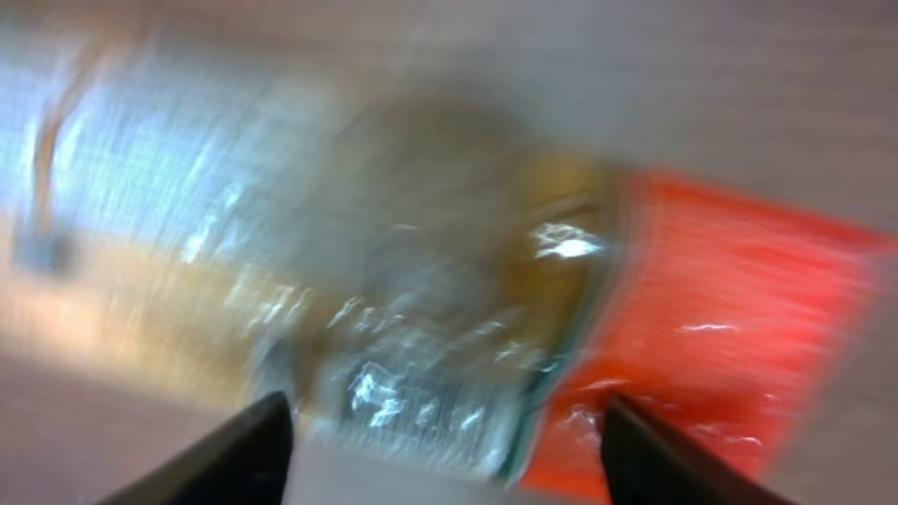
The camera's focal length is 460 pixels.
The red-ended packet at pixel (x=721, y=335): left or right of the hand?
right
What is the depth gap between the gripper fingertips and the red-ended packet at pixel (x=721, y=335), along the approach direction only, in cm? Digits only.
2.9
